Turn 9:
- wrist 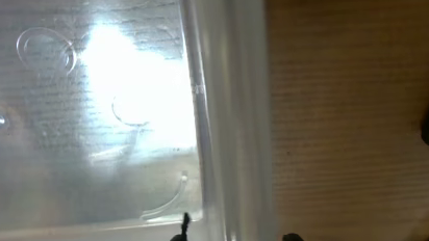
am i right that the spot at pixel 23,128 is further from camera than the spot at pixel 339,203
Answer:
No
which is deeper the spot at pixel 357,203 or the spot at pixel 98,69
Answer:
Of the spot at pixel 357,203 and the spot at pixel 98,69, the more distant from the viewpoint is the spot at pixel 357,203.
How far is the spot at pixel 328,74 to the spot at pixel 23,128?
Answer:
Going straight from the spot at pixel 328,74 to the spot at pixel 23,128 covers 13.6 cm.
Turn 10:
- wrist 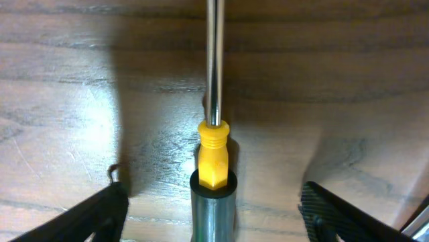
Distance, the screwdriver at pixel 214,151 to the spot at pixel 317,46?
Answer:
Going straight from the screwdriver at pixel 214,151 to the spot at pixel 317,46 covers 4.6 cm.
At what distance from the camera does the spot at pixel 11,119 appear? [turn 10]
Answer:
The camera is separated from the spot at pixel 11,119 by 8.0 cm.
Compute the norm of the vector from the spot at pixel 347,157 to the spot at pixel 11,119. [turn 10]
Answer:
The direct distance between the spot at pixel 347,157 and the spot at pixel 11,119 works out to 13.2 cm.
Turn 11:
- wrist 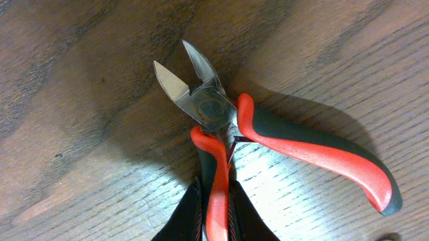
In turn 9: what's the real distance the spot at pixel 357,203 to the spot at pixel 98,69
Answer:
The vector from the spot at pixel 357,203 to the spot at pixel 98,69 has a length of 16.0 cm.
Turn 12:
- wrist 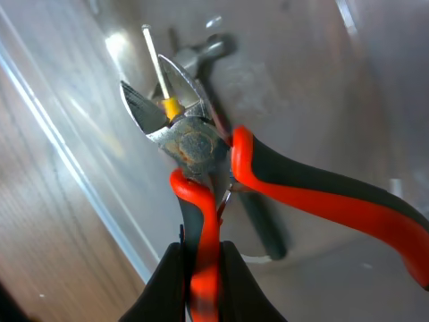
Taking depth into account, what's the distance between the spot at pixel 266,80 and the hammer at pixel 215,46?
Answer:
Going straight from the spot at pixel 266,80 to the hammer at pixel 215,46 covers 4.5 cm.
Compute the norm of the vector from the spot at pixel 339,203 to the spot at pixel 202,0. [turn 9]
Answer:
The spot at pixel 339,203 and the spot at pixel 202,0 are 14.0 cm apart.
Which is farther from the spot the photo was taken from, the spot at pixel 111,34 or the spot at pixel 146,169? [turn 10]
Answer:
Of the spot at pixel 111,34 and the spot at pixel 146,169, the one sitting further away is the spot at pixel 146,169.
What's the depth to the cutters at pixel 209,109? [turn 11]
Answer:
By my estimate, the cutters at pixel 209,109 are 7.6 cm from the camera.
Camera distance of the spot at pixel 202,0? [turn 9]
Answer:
The spot at pixel 202,0 appears at a camera distance of 12.5 cm.
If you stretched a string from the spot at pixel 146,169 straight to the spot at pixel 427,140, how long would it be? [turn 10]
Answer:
The actual distance between the spot at pixel 146,169 and the spot at pixel 427,140 is close to 11.5 cm.
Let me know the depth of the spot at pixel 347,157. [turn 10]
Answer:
From the lens, the spot at pixel 347,157 is about 9.0 cm away.
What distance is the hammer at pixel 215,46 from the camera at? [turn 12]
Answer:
By my estimate, the hammer at pixel 215,46 is 21.3 cm from the camera.
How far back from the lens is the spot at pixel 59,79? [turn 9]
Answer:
The depth of the spot at pixel 59,79 is 14.1 cm.
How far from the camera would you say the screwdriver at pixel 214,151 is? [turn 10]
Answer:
The distance from the camera to the screwdriver at pixel 214,151 is 7.2 cm.
